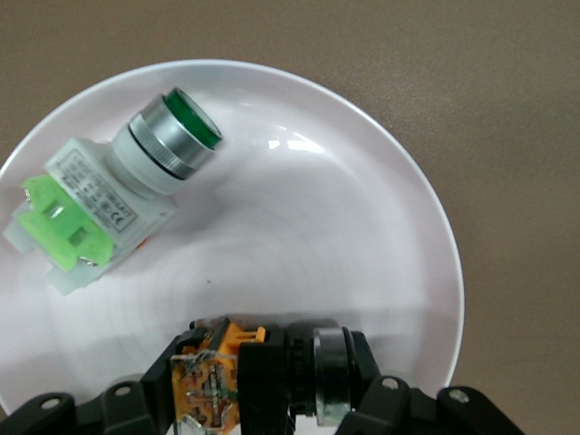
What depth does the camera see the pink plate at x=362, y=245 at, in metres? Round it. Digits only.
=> 0.14
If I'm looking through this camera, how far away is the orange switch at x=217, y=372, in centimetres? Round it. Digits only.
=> 12
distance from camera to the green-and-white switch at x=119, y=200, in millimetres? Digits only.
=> 112
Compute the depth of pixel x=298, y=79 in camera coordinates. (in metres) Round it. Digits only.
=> 0.12
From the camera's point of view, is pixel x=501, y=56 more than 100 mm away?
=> yes
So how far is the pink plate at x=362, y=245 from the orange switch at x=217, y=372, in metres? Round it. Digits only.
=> 0.07
